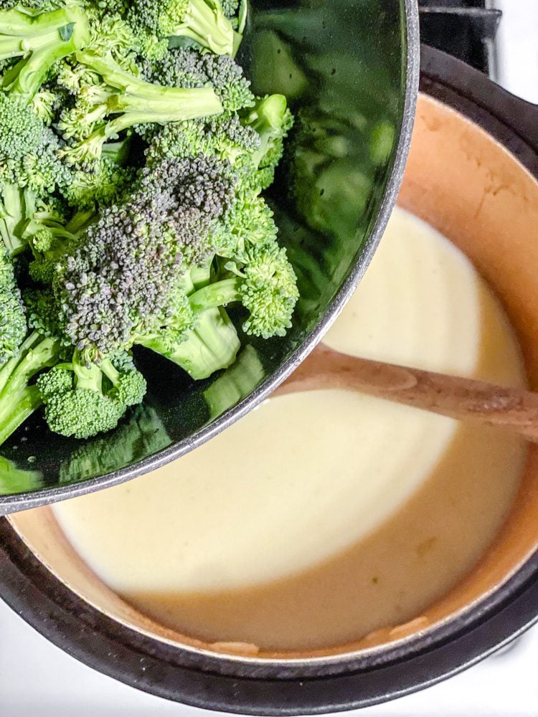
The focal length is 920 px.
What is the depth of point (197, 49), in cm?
30.9
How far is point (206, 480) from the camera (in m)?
0.385
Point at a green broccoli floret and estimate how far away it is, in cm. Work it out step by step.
Position in the image: (124, 108)
Endpoints: (58, 124), (211, 88)
Span in the image = √((211 − 58)² + (124 − 88)²) = 157 px
Physical span ≈ 5.0 cm
Distance = focal length × physical span / span in the image = 920 × 5.0 / 157 = 29.3 cm
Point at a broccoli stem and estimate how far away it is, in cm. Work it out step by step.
Position in the image: (150, 95)
Endpoints: (76, 56), (219, 113)
Span in the image = √((219 − 76)² + (113 − 56)²) = 154 px
Physical span ≈ 4.9 cm
Distance = focal length × physical span / span in the image = 920 × 4.9 / 154 = 29.3 cm
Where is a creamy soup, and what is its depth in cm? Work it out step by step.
Position in the image: (326, 482)
Endpoints: (158, 619), (509, 328)
Span in the image = √((509 − 158)² + (619 − 328)²) = 456 px
Physical span ≈ 19.2 cm
Distance = focal length × physical span / span in the image = 920 × 19.2 / 456 = 38.7 cm
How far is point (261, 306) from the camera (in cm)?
30.1
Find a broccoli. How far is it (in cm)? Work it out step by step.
Position in the image: (141, 258)
Endpoints: (77, 347), (214, 159)
Span in the image = √((214 − 77)² + (347 − 159)²) = 233 px
Physical span ≈ 7.2 cm
Distance = focal length × physical span / span in the image = 920 × 7.2 / 233 = 28.4 cm
